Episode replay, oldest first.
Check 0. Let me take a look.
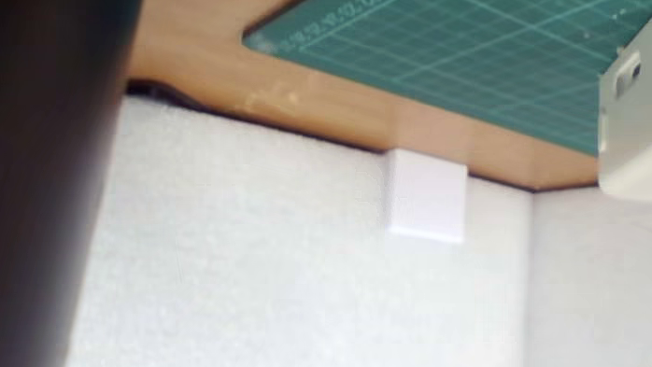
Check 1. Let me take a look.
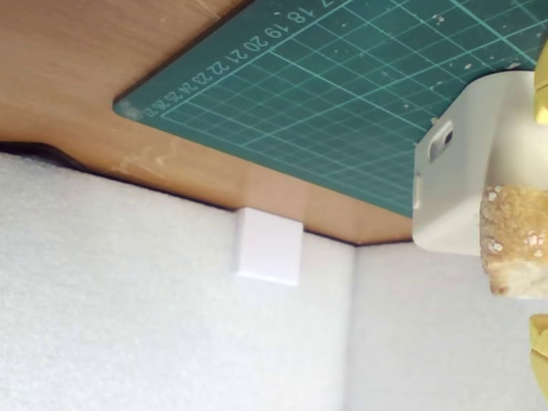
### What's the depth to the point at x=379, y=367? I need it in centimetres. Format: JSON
{"estimate_cm": 55.2}

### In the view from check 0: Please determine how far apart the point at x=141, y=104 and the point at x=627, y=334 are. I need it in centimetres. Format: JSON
{"estimate_cm": 39.0}

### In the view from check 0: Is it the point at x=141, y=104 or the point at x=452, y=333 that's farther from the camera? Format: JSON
{"estimate": "point at x=452, y=333"}

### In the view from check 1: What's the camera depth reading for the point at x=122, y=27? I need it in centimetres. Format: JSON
{"estimate_cm": 23.4}

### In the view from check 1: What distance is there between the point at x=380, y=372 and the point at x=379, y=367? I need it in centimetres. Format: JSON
{"estimate_cm": 0.6}

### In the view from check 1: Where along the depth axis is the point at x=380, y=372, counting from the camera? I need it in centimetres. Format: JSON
{"estimate_cm": 54.9}

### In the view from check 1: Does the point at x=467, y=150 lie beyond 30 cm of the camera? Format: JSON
{"estimate": false}

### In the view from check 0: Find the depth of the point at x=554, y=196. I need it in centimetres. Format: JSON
{"estimate_cm": 60.2}

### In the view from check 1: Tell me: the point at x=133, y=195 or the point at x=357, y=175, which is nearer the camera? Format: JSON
{"estimate": "point at x=357, y=175"}

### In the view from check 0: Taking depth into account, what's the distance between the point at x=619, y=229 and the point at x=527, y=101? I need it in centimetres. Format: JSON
{"estimate_cm": 21.5}

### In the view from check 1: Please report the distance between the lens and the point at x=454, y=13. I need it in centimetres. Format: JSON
{"estimate_cm": 19.9}

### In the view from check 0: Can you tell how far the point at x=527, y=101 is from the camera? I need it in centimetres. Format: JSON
{"estimate_cm": 38.3}

